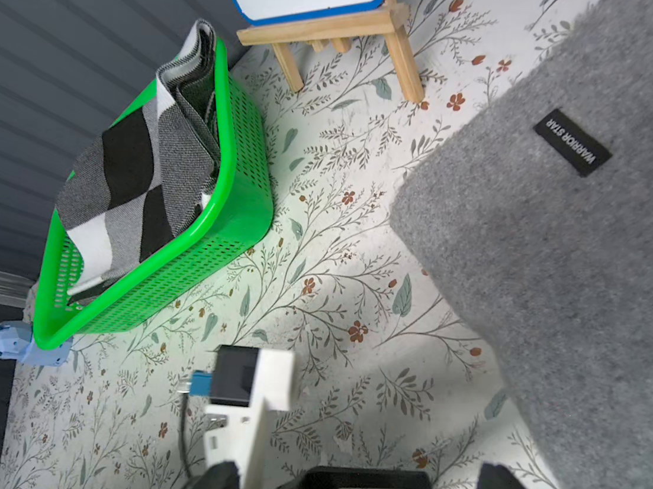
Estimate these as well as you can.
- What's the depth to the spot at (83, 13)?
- Looks like 56.0 centimeters.
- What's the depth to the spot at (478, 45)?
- Looks like 36.1 centimeters.
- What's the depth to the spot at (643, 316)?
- Looks like 18.2 centimeters.
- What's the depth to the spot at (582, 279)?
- Looks like 20.6 centimeters.
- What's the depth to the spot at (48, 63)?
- Looks like 59.7 centimeters.
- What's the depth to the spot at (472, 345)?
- Looks like 27.8 centimeters.
